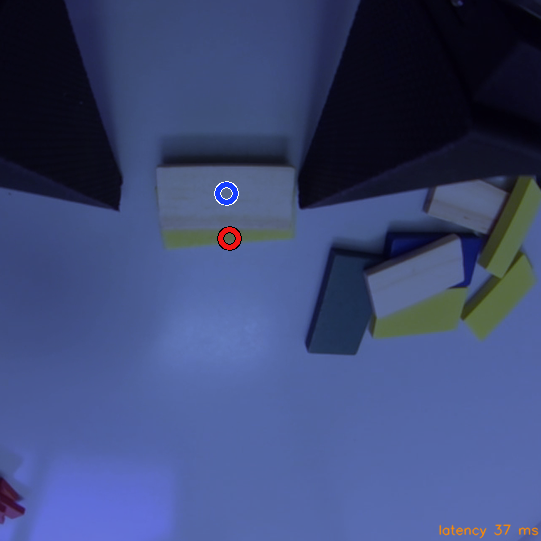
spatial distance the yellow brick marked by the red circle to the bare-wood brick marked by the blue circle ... 1.6 cm
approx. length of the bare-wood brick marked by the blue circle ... 4.1 cm
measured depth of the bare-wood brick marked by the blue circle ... 11.3 cm
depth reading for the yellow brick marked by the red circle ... 12.3 cm
